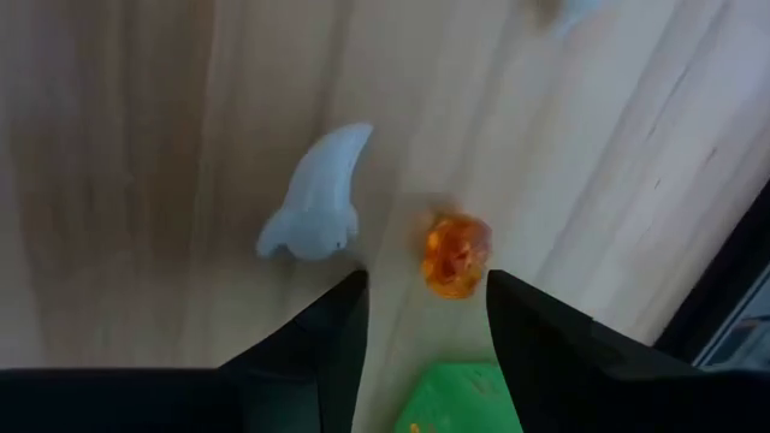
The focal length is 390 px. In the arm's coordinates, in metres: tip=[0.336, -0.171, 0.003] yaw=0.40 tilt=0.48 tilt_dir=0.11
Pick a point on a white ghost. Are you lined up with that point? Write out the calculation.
White ghost: at (315, 211)
Spot straight below the gripper: (409, 264)
Gap right in the image ≈ -0.028 m
Gap up in the image ≈ 0.026 m
Image right, in the arm's axes = (cos(yaw), sin(yaw)) = (cos(0.40), sin(0.40)) = (0.921, 0.389)
Image up, in the arm's axes = (-sin(yaw), cos(yaw)) = (-0.389, 0.921)
Move = gap right * image right + gap up * image up = -0.028 * (0.921, 0.389) + 0.026 * (-0.389, 0.921) = (-0.036, 0.013) m
Goal = tip + move = (0.336, -0.171) + (-0.036, 0.013) = (0.300, -0.158) m
Length of the move = sqrt((-0.036)^2 + 0.013^2) = 0.038 m
Lined up (within 0.02 m)? 0.038 >= 0.02, so no
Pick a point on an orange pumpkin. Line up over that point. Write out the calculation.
Orange pumpkin: at (455, 255)
Spot straight below the gripper: (409, 264)
Gap right in the image ≈ 0.011 m
Gap up in the image ≈ 0.005 m
Image right, in the arm's axes = (cos(yaw), sin(yaw)) = (cos(0.40), sin(0.40)) = (0.921, 0.389)
Image up, in the arm's axes = (-sin(yaw), cos(yaw)) = (-0.389, 0.921)
Move = gap right * image right + gap up * image up = 0.011 * (0.921, 0.389) + 0.005 * (-0.389, 0.921) = (0.008, 0.009) m
Goal = tip + move = (0.336, -0.171) + (0.008, 0.009) = (0.344, -0.162) m
Length of the move = sqrt(0.008^2 + 0.009^2) = 0.012 m
Already lined up (within 0.02 m)? 0.012 < 0.02, so yes
